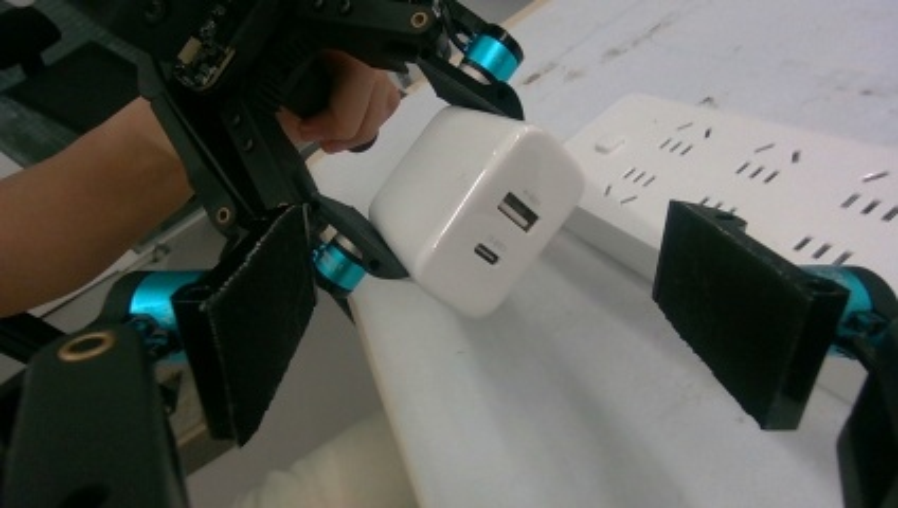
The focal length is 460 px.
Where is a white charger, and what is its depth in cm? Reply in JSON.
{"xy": [481, 191], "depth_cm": 10.7}
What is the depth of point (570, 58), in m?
0.411
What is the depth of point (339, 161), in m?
0.493
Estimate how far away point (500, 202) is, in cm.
10.9
